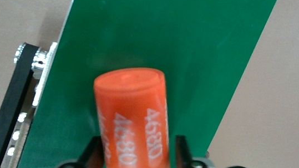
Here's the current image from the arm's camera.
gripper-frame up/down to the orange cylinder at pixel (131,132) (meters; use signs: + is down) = -0.027
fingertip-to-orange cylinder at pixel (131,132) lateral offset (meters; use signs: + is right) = -0.002
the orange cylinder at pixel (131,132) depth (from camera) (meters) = 0.125
